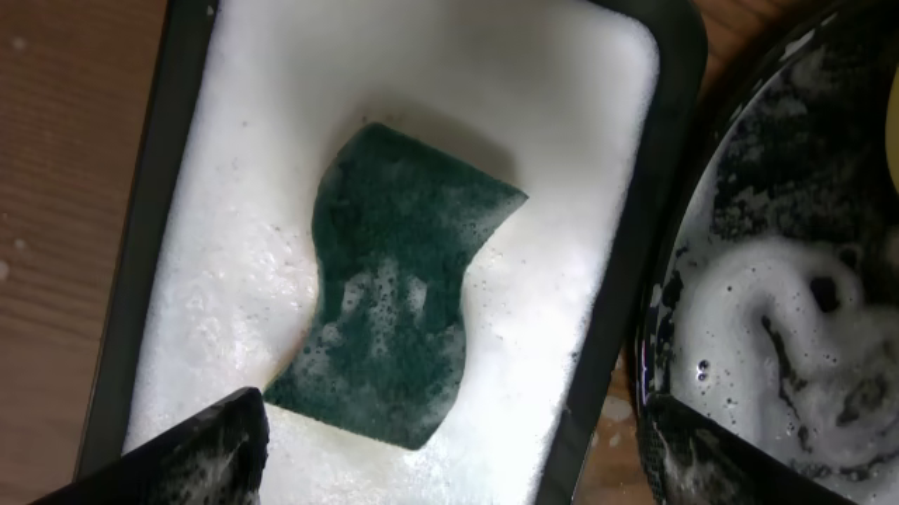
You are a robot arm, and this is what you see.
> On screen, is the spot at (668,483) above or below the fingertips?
below
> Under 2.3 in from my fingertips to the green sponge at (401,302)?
no
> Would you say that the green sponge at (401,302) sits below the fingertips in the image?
no
